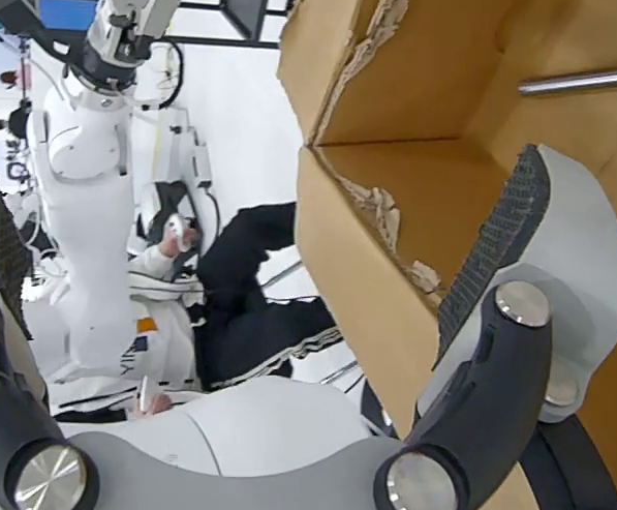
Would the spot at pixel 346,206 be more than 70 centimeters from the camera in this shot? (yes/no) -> No.
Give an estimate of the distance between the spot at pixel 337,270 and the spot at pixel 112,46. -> 27.8 centimeters.
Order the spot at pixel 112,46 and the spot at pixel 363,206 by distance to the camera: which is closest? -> The spot at pixel 363,206.
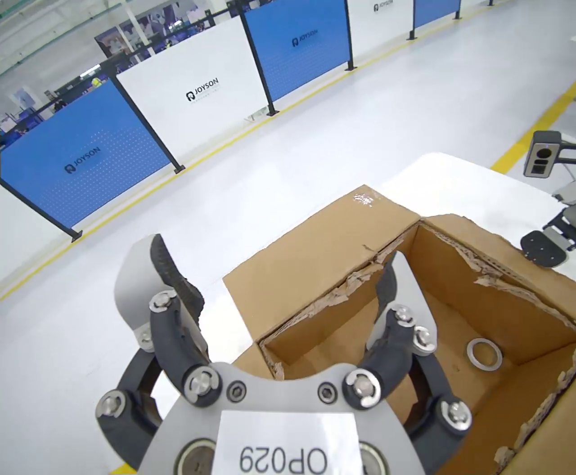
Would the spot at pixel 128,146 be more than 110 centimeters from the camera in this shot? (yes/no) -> Yes.
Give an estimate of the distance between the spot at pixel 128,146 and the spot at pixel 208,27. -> 144.1 centimeters.
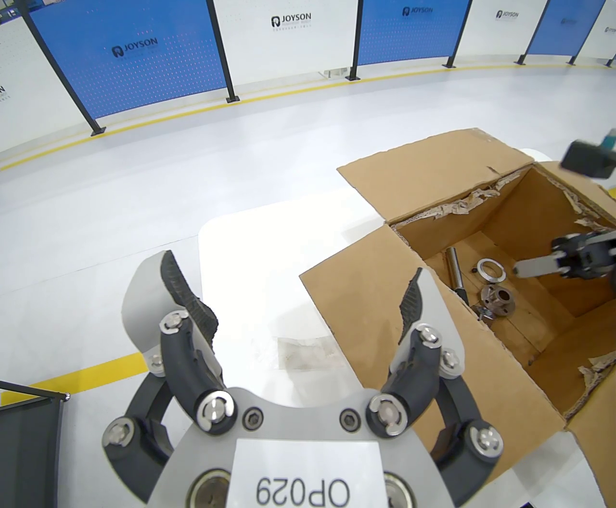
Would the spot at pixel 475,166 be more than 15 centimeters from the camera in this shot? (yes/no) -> Yes.
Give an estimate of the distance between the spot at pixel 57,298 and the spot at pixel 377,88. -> 324.0 centimeters.
